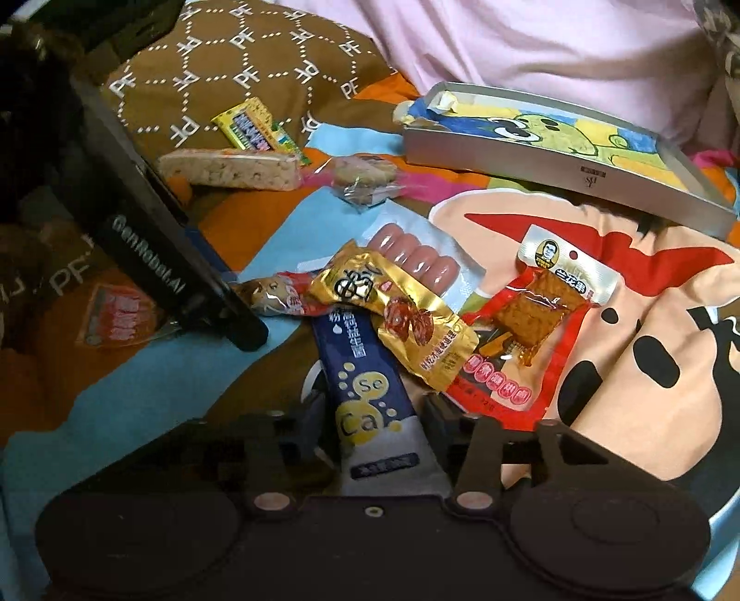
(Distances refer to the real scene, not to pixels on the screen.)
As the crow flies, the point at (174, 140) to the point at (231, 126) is 63 millimeters.
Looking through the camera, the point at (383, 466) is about 130 millimeters away.
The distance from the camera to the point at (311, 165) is 316 millimeters.
